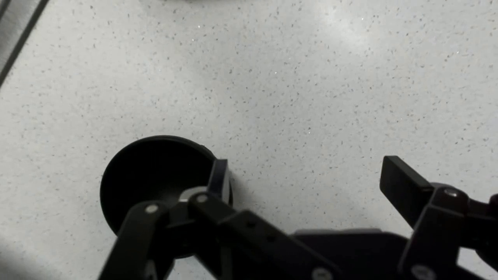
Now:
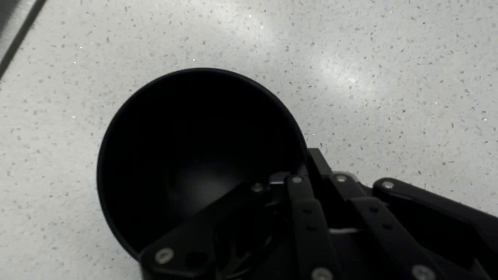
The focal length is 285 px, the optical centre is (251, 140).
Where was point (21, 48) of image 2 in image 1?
[27, 44]
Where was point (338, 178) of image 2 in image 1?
on the gripper
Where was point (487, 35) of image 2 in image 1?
[382, 79]
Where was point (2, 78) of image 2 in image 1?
[14, 66]
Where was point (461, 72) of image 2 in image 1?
[357, 104]
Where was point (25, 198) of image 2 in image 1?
[35, 155]
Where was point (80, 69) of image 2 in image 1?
[73, 66]
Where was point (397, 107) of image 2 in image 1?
[305, 124]
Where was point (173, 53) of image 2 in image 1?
[143, 63]
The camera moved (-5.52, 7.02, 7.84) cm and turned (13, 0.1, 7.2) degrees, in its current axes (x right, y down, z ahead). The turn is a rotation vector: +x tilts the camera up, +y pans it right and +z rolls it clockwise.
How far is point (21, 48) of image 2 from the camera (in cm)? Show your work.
Match in image 1: (27, 44)
Lens distortion: small
With the camera's turn undone = (27, 44) rotated by (-13, -0.1, -7.2) degrees = (29, 139)
Disparity in y = 139 - 48 = 91 px
Pixels from centre = 139 - 140 = -1 px
Depth = (focal length * move down - pixels from centre * move ahead) / disparity = (285 * 7.02 - (-1) * 7.84) / 91 = (2000.7 - (-7.84)) / 91 = 2008.54 / 91 = 22.1 cm
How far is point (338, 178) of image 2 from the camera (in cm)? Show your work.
Match in image 1: it moves with the camera, so can't triangulate
Estimated depth ~ 12.9 cm
